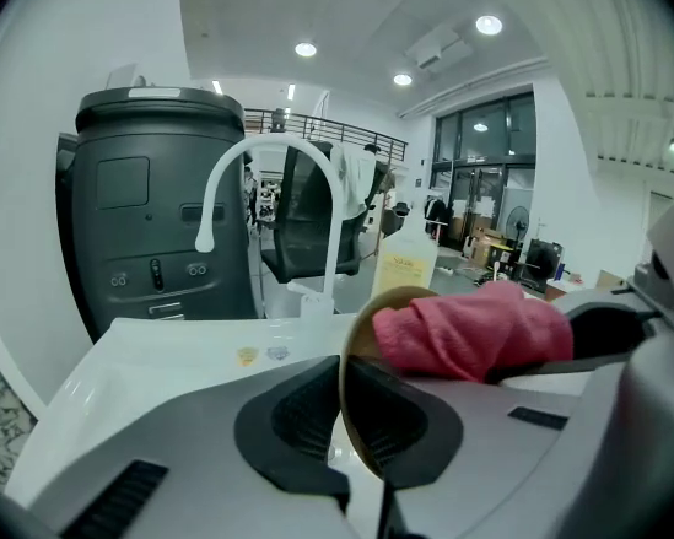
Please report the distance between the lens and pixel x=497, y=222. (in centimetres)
The camera is 408.4 cm from pixel x=497, y=222.
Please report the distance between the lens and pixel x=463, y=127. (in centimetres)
It's about 434.5 cm away.
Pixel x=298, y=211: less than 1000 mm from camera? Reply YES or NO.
YES
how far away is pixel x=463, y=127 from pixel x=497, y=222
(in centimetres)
Approximately 329.4 cm.
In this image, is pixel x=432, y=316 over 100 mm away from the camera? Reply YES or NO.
NO
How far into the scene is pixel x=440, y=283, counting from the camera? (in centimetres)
About 272.2 cm from the camera.
